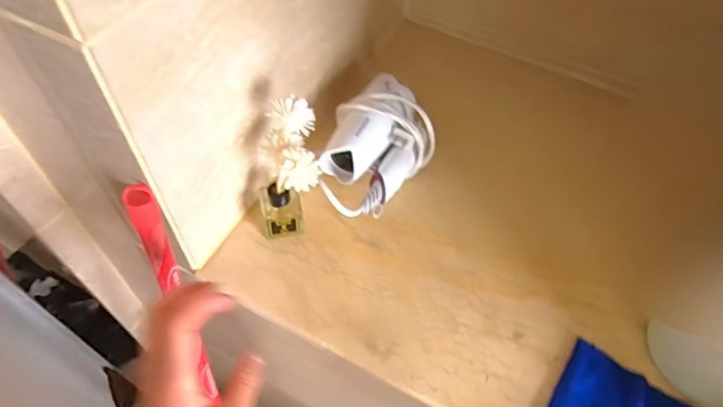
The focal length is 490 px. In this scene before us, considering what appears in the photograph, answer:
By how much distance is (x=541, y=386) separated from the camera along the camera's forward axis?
44.9cm

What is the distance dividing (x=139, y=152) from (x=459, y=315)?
32.4cm

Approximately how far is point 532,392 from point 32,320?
2.114 ft

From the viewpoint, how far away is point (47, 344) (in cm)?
68.8

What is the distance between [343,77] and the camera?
0.609 meters

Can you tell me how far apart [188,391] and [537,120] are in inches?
20.94

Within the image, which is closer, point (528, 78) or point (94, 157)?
point (94, 157)

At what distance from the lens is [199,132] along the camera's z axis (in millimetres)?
403

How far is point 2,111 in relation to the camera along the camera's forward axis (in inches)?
16.89

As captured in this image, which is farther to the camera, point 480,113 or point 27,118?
point 480,113

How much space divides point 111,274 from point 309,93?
1.154 ft

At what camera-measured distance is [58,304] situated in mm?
1291

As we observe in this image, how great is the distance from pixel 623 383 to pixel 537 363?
0.250 ft

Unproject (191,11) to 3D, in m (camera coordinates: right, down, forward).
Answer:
(-0.118, -0.133, 0.338)

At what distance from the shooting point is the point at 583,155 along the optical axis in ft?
2.005

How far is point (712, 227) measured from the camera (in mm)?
501

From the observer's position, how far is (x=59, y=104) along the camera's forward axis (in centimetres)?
47.5

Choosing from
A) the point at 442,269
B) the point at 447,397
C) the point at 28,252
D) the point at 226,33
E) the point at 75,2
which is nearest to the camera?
the point at 75,2

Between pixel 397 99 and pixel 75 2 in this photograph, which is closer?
pixel 75 2

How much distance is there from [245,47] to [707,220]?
49.0 centimetres

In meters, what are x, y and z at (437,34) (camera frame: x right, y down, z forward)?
(0.110, -0.245, 0.710)

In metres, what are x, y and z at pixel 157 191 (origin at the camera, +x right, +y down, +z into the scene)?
(-0.163, -0.009, 0.390)

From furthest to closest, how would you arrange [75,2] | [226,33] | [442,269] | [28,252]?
[28,252], [442,269], [226,33], [75,2]
